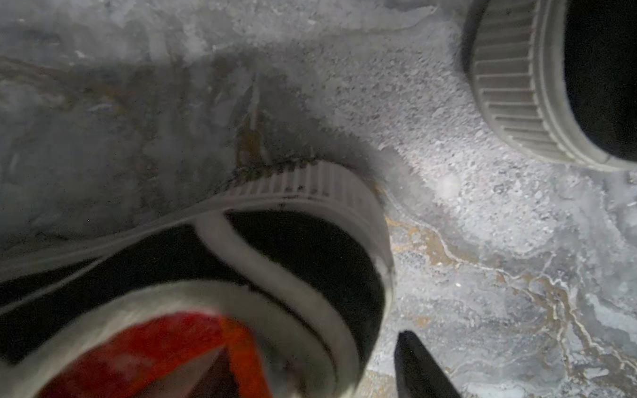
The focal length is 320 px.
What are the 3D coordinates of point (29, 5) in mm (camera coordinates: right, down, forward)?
(-109, -69, 117)

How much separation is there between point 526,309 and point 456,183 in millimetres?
89

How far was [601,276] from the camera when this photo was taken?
17.9 cm

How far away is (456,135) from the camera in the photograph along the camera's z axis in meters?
0.144

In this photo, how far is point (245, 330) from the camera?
0.079m

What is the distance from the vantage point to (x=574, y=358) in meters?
0.199

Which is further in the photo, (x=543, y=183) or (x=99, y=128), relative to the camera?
(x=543, y=183)

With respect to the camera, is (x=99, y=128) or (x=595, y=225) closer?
(x=99, y=128)

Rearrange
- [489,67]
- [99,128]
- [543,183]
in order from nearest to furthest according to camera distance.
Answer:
[489,67] → [99,128] → [543,183]

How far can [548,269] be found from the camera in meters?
0.175

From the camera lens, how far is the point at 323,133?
140mm

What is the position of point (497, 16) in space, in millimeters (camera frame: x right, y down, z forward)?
(66, -63, 110)

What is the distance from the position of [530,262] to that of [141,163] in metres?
0.201

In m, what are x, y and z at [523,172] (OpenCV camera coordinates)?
(0.101, -0.013, 0.153)

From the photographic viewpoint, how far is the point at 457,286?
175mm

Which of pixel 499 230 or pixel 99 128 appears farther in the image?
pixel 499 230

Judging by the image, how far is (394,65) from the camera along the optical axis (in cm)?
13.2

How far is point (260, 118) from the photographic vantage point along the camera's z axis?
0.448 ft

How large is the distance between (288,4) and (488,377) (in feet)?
0.730

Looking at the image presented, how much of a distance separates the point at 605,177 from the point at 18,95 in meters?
0.270

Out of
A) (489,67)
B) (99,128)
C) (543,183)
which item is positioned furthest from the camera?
(543,183)

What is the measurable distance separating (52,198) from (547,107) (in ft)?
0.653

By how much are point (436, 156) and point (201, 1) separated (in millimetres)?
118
